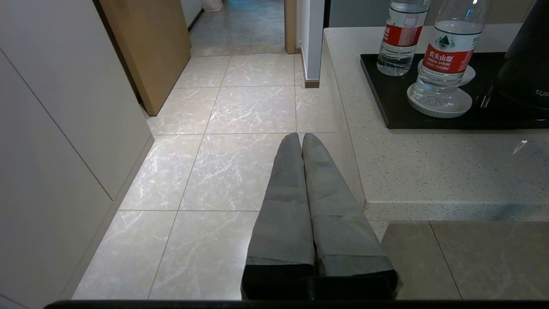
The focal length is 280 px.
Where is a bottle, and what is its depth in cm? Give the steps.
Pixel: (406, 17)
Endpoints: (384, 31), (417, 39)
Span in the image = sqrt((417 - 384)^2 + (39 - 31)^2) = 34 px
Actual span ≈ 6.1 cm
Distance = focal length * actual span / span in the image = 280 * 6.1 / 34 = 50.2 cm
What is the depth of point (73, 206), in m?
1.111
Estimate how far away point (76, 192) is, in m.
1.123
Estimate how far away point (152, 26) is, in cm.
202.9
